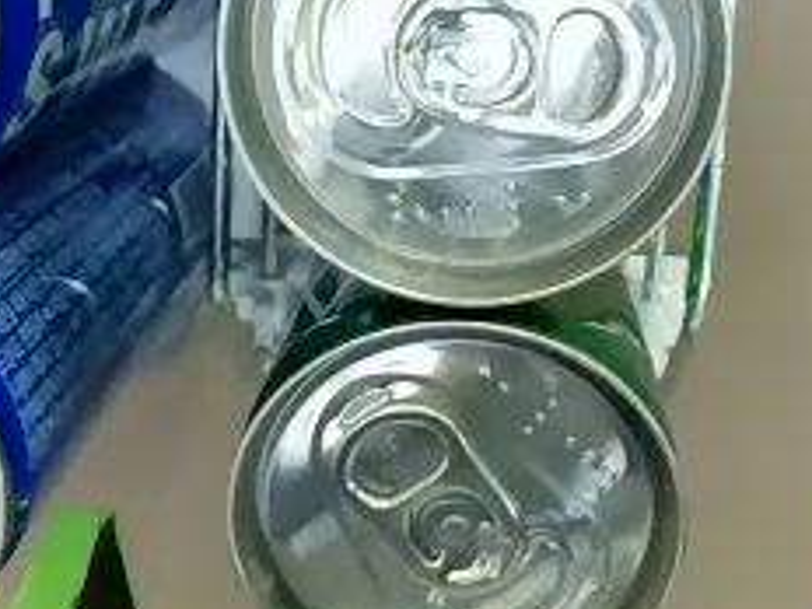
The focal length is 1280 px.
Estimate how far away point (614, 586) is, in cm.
14.0
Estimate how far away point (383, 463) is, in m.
0.13
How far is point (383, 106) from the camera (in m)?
0.12
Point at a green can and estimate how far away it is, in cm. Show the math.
Position in the image: (456, 516)
Edge pixels: (232, 499), (680, 493)
Size in pixels = sqrt((680 - 232)**2 + (499 - 493)**2) = 448 px
True size ~ 5.0 cm
Depth = focal length * true size / size in pixels = 1280 * 5.0 / 448 = 14.3 cm
